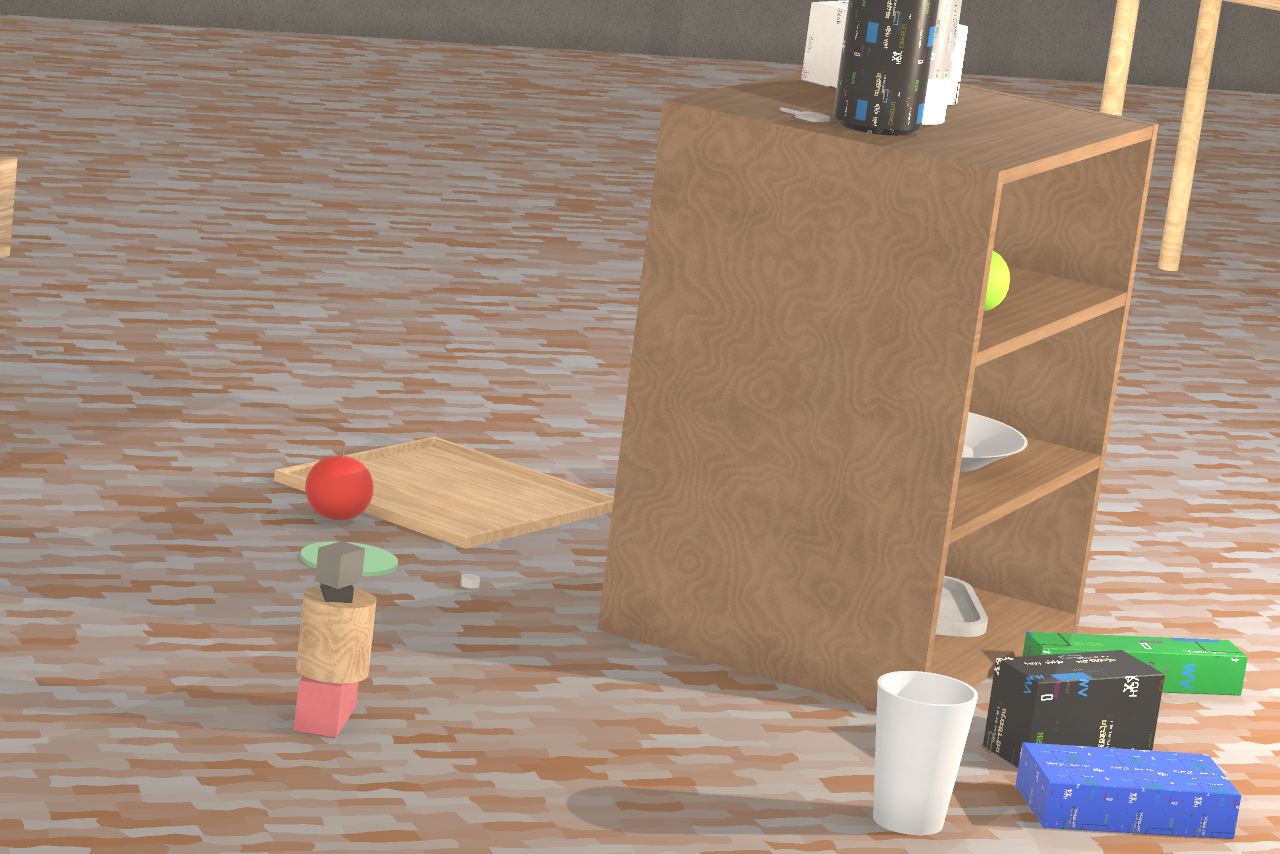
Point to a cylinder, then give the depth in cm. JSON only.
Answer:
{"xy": [336, 637], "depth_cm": 294.2}

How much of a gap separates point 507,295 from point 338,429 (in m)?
0.71

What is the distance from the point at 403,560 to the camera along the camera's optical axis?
3.43 meters

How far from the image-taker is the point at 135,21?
6.04 meters

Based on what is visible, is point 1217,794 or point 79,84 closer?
point 1217,794

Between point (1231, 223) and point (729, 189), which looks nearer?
point (729, 189)

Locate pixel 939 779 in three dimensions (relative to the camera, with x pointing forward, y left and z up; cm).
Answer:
(289.1, -23.3, -27.4)

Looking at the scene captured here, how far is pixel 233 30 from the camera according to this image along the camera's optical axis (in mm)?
6082

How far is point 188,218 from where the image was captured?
4.70 metres

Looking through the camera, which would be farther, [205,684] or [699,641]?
[699,641]

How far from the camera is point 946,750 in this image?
2.88 m

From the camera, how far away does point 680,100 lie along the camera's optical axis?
318.7 centimetres

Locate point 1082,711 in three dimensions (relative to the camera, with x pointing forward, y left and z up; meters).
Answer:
(3.086, -0.367, -0.236)

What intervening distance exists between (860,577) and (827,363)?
185 mm

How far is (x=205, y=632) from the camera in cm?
316.6

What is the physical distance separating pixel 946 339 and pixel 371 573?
60.6cm

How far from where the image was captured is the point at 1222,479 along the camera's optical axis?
407.1 cm

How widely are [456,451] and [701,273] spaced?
663 millimetres

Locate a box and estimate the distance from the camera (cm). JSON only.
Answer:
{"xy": [1127, 791], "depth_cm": 295.6}
